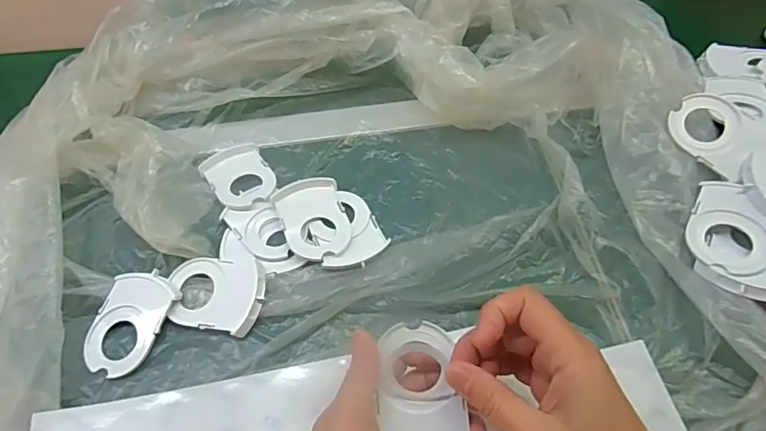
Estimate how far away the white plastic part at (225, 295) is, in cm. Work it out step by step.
Edges: (168, 279), (265, 279)
Actual span ≈ 7.5 cm
Span in the image = 265 − 168 = 97 px
Focal length ≈ 510 px
Depth = focal length × actual span / span in the image = 510 × 7.5 / 97 = 39.4 cm
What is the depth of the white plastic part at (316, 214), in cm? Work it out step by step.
Edges: (290, 183), (320, 261)
Actual span ≈ 7.1 cm
Span in the image = √((320 − 290)² + (261 − 183)²) = 84 px
Depth = focal length × actual span / span in the image = 510 × 7.1 / 84 = 43.1 cm
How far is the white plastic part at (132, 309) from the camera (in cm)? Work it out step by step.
Edges: (153, 272), (97, 372)
Actual span ≈ 8.7 cm
Span in the image = √((153 − 97)² + (372 − 272)²) = 115 px
Depth = focal length × actual span / span in the image = 510 × 8.7 / 115 = 38.6 cm
